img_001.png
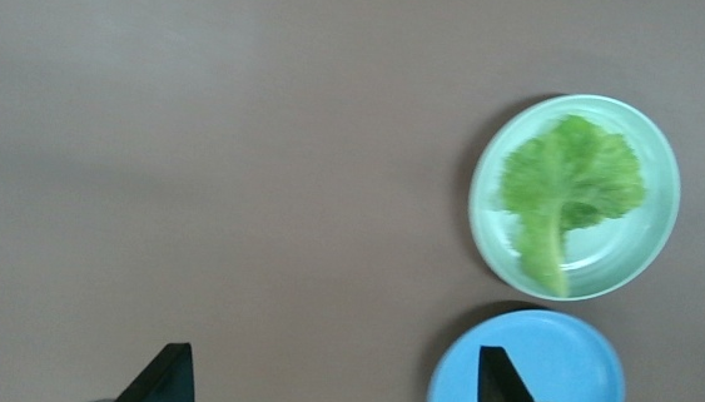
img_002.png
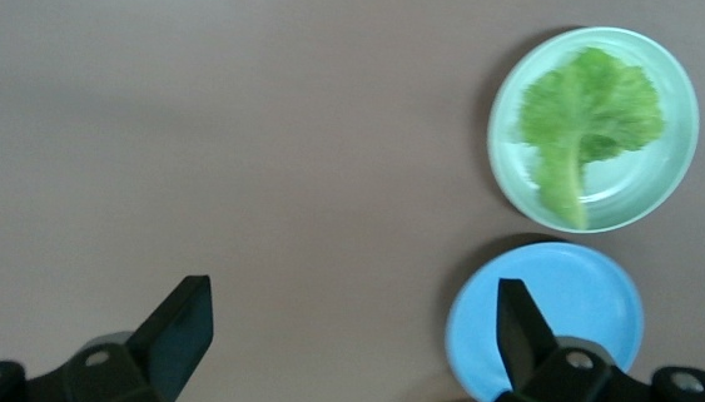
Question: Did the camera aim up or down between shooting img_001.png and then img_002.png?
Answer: Down

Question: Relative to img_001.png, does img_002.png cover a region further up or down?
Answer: Down

